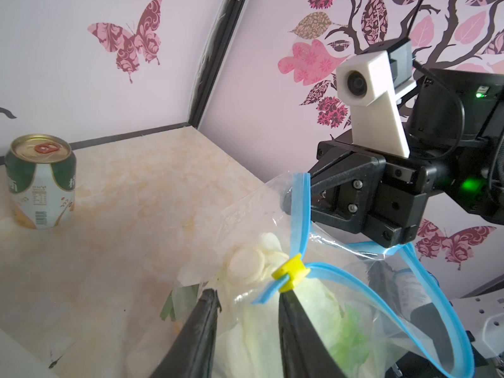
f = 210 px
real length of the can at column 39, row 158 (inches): 4.7
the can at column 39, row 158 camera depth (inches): 9.7
